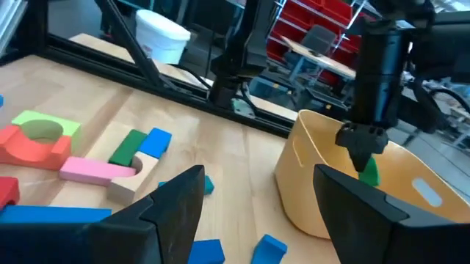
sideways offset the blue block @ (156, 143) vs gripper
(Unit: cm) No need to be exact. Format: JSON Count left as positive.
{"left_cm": 12}
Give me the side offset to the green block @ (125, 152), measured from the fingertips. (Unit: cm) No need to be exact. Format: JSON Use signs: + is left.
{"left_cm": 16}
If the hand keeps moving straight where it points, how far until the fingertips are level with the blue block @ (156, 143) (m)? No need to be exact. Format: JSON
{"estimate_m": 0.21}
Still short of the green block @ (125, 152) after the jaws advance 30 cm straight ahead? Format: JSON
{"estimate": false}
